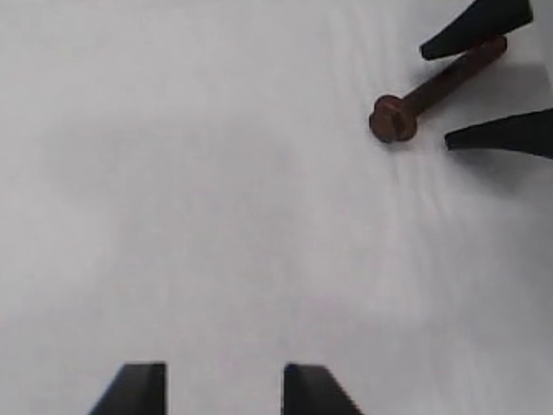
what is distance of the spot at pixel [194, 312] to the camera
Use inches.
~11.8 in.
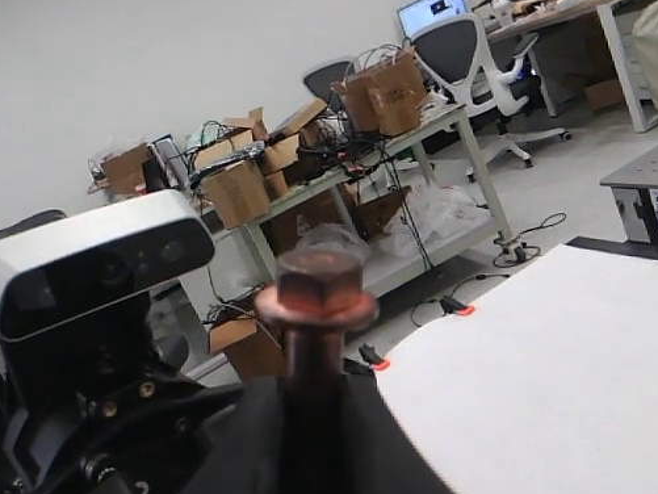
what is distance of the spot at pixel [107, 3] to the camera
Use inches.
~134.4 in.
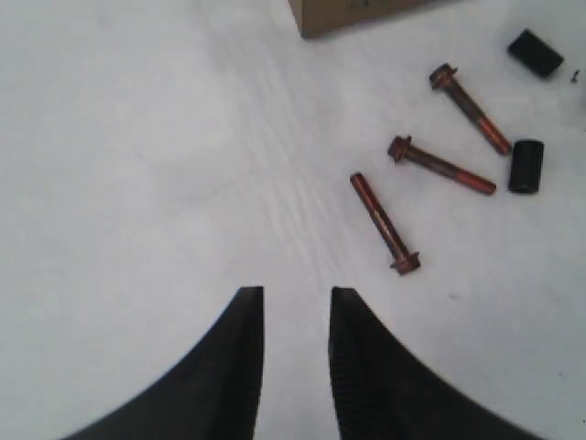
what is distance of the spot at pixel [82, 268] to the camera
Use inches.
~11.8 in.
